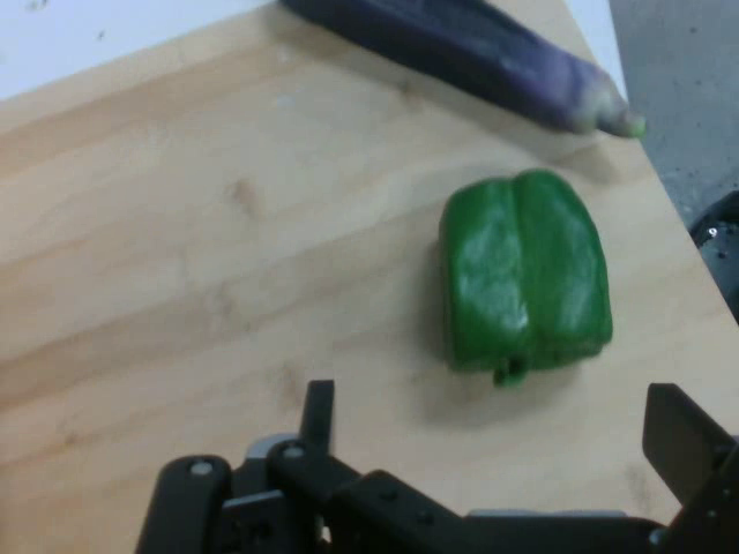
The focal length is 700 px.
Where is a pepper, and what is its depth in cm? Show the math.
Location: (527, 272)
Edges: (512, 177), (533, 369)
Size in pixels = √((533 - 512)² + (369 - 177)²) = 193 px
True size ≈ 7.8 cm
Distance from the camera = focal length × true size / size in pixels = 700 × 7.8 / 193 = 28.3 cm
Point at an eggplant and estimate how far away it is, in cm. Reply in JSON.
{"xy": [462, 51], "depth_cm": 32.6}
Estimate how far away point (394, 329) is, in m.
0.32
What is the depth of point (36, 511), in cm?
31.2
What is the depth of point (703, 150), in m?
0.92
